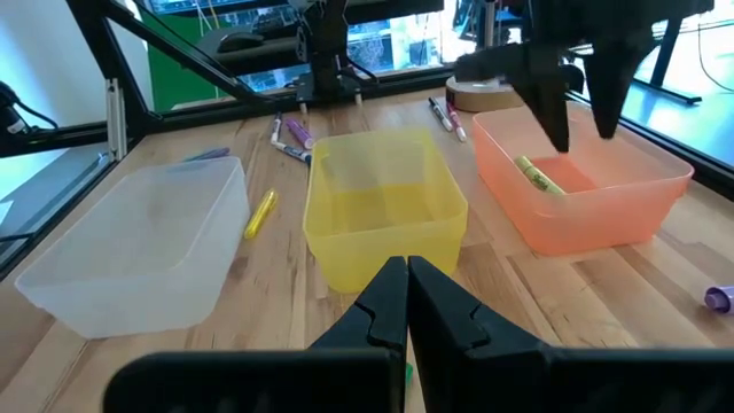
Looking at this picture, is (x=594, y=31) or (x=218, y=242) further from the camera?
(x=218, y=242)

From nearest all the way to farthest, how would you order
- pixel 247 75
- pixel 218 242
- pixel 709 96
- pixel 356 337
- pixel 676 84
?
pixel 356 337 → pixel 218 242 → pixel 247 75 → pixel 709 96 → pixel 676 84

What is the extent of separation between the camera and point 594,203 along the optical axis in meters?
0.280

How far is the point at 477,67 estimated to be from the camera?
0.256 meters

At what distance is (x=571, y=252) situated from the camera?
317 millimetres

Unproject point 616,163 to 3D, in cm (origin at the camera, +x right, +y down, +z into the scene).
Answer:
(24.3, -4.5, 36.8)

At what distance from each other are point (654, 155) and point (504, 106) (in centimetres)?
30.3

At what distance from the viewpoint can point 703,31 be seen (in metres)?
3.239

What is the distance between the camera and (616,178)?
0.369 metres

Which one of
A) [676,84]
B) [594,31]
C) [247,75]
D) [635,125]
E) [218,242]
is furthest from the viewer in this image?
[676,84]

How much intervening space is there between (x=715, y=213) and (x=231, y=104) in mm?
747

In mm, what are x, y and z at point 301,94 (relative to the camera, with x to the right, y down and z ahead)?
(-137, -220, 719)

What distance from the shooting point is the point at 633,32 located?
26.2 cm

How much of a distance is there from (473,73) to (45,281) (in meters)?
0.357

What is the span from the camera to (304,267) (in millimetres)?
343

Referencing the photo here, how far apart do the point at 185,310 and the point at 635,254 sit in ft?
1.206

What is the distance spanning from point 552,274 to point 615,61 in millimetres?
171

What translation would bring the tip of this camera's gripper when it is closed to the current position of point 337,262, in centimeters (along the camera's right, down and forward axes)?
(-3.7, 2.2, 17.4)

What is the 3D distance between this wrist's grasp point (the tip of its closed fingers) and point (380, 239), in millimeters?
161

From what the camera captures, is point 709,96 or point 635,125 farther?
point 709,96

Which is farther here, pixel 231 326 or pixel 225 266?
pixel 225 266

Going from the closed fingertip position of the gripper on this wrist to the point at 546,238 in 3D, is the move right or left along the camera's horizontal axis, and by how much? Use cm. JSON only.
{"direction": "right", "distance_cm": 13.3}

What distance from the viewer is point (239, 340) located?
0.927 ft

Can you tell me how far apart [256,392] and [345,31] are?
2.248ft

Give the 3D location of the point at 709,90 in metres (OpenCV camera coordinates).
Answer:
(2.354, -0.827, 2.580)

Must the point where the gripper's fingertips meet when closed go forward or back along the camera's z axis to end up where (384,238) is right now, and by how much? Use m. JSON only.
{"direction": "forward", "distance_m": 0.161}

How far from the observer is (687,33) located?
3.090 metres
